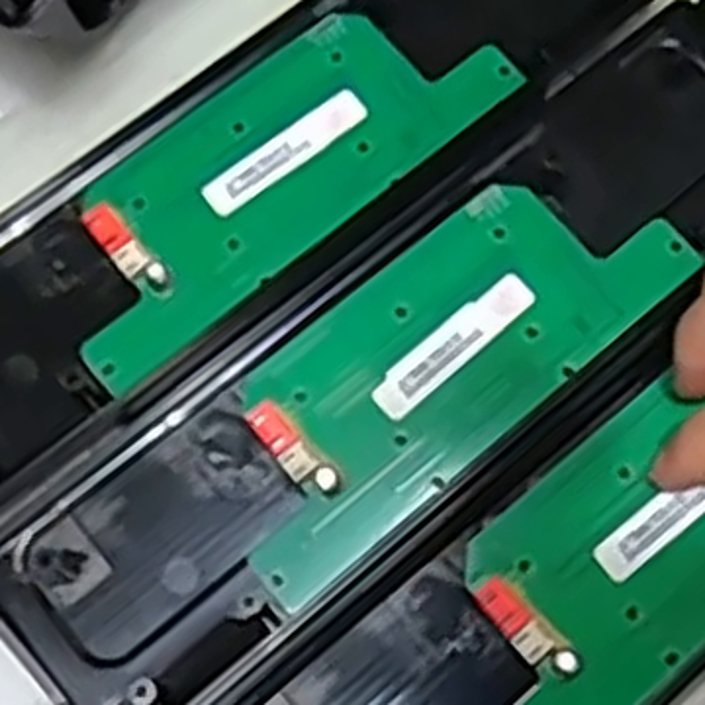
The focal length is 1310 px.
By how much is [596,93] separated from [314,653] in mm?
170

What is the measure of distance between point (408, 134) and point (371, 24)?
34 mm

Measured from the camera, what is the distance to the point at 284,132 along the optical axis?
35.6 cm

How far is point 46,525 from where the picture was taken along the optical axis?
334mm

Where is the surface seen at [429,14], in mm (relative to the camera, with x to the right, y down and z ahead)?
(22, -95, 364)

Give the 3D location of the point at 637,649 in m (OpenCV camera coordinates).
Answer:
(0.068, 0.070, 0.308)

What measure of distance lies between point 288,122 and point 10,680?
0.159 m

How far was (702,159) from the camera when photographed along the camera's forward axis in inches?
13.94

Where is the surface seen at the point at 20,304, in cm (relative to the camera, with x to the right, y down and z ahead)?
(-8.7, -1.3, 35.3)

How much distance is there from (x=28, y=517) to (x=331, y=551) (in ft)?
0.253

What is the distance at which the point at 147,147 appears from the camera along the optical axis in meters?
0.357

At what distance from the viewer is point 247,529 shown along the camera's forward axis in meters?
0.335

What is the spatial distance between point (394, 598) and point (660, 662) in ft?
0.214

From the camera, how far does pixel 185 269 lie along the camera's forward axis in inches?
13.63

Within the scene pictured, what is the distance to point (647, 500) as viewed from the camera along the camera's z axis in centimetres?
31.6

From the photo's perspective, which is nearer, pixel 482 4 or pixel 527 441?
pixel 527 441

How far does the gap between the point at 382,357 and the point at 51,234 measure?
9.7cm

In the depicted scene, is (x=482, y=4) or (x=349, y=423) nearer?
(x=349, y=423)

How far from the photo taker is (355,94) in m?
0.358

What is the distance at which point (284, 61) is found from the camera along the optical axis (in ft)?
1.195
